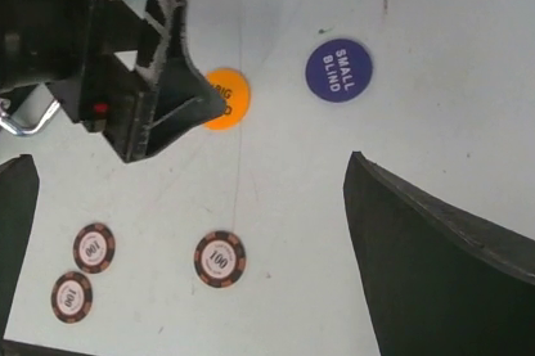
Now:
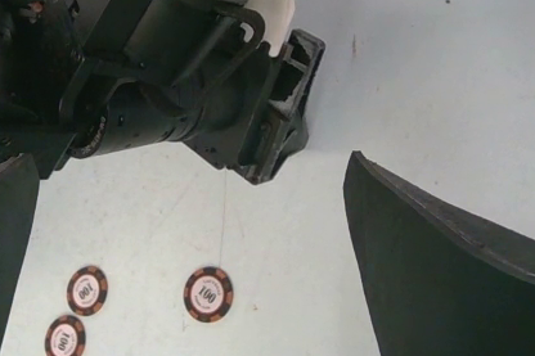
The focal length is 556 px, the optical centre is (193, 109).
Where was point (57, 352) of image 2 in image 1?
[63, 308]
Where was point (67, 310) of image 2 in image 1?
[73, 266]
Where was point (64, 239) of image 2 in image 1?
[70, 194]
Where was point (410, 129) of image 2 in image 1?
[443, 96]
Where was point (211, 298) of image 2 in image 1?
[223, 264]
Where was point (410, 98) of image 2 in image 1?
[445, 62]
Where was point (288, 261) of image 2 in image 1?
[305, 230]
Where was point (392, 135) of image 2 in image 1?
[423, 102]
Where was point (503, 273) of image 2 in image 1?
on the gripper
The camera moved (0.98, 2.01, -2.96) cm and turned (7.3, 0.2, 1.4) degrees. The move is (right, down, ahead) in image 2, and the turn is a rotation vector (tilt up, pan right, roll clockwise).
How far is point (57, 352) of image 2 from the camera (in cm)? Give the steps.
In image 1: (63, 308)
Lens distortion: small
With the camera's turn undone = (63, 308) rotated by (-7.3, -0.2, -1.4) degrees = (60, 396)
Shift in y = 396 - 352 = 44 px
Pixels from centre = 396 - 109 = 287 px
Depth = (focal length · move down - pixels from centre · move ahead) / shift = (556 · 2.01 - 287 · (-2.96)) / 44 = (1117.56 - (-849.52)) / 44 = 1967.08 / 44 = 44.7 cm
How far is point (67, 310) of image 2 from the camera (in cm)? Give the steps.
In image 1: (73, 266)
Lens distortion: small
With the camera's turn undone = (73, 266) rotated by (-7.3, -0.2, -1.4) degrees = (70, 349)
Shift in y = 349 - 310 = 39 px
Pixels from centre = 349 - 109 = 240 px
Depth = (focal length · move down - pixels from centre · move ahead) / shift = (556 · 2.01 - 240 · (-2.96)) / 39 = (1117.56 - (-710.4)) / 39 = 1827.96 / 39 = 46.9 cm
